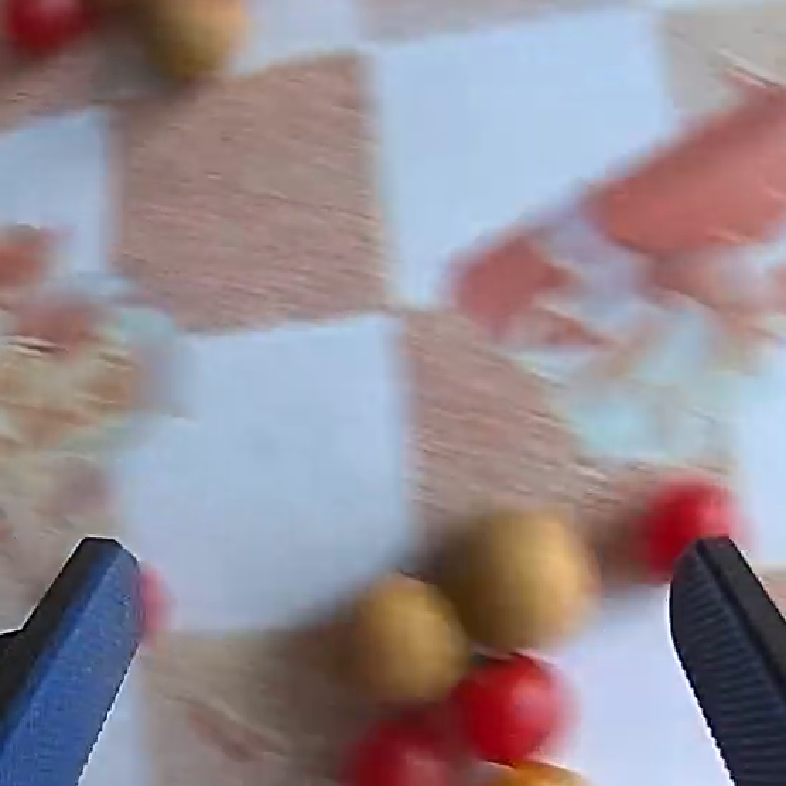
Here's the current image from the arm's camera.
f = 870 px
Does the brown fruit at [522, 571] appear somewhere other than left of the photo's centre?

Yes.

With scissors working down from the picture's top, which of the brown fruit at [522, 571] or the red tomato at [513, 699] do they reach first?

The brown fruit.

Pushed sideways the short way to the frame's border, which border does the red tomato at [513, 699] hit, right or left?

Right.

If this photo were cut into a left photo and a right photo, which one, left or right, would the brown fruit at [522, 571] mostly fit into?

Right.

